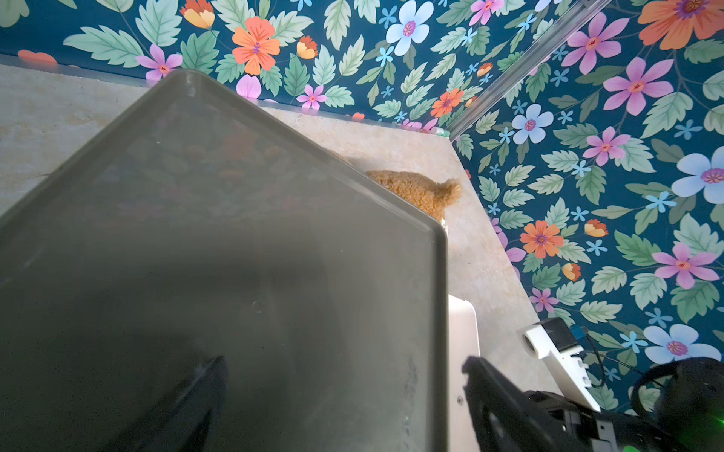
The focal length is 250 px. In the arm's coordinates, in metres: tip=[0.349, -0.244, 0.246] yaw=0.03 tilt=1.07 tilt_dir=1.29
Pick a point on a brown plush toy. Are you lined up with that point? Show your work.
Brown plush toy: pixel (428, 195)
Spot straight below the gripper: (323, 372)
Gap right in the picture ≈ 0.169 m
Gap up in the picture ≈ 0.198 m
Picture right, in the arm's axes = (cos(yaw), sin(yaw)) = (cos(0.03), sin(0.03)) = (1.000, 0.030)
Picture up, in the arm's axes = (-sin(yaw), cos(yaw)) = (-0.030, 1.000)
Move = gap right × picture right + gap up × picture up = 0.169 × (1.000, 0.030) + 0.198 × (-0.030, 1.000) = (0.163, 0.203) m
Goal = tip + move = (0.349, -0.244) + (0.163, 0.203) = (0.512, -0.041) m
Length of the move = √(0.163² + 0.203²) = 0.260 m
Lined up (within 0.02 m)? 0.260 ≥ 0.02, so no
